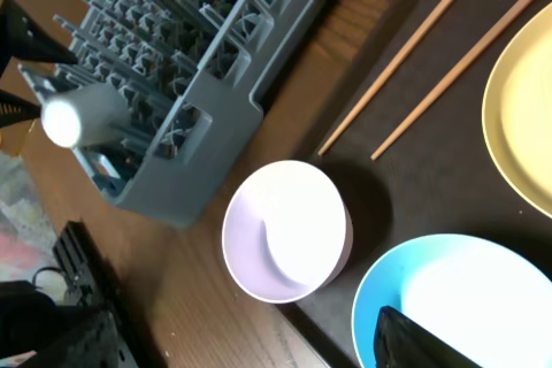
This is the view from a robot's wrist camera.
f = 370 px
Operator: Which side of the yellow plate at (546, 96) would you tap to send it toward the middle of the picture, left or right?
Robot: Right.
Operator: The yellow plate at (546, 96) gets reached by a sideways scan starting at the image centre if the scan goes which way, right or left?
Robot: Right.
